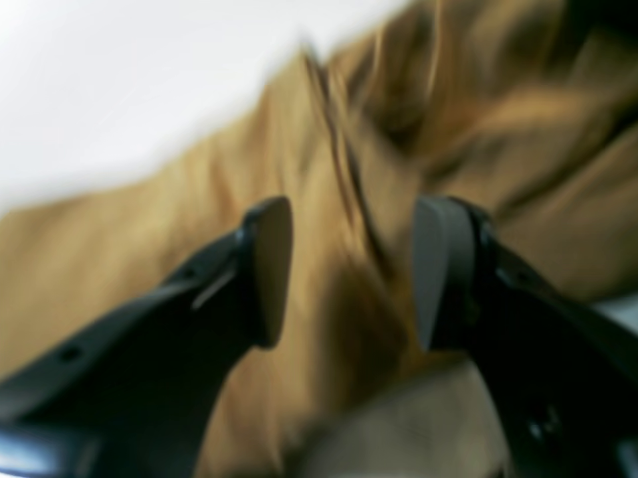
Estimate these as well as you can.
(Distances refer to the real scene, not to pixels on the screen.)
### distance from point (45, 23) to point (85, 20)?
1.6 inches.

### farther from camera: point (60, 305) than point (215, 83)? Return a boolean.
False

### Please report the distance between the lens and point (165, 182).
8.4 inches.

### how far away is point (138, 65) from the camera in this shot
10.4 inches.

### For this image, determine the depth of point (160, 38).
10.7 inches.

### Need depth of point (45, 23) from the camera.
12.4 inches.

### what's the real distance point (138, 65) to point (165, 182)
4.3 inches.

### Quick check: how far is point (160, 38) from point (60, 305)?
7.6 inches.

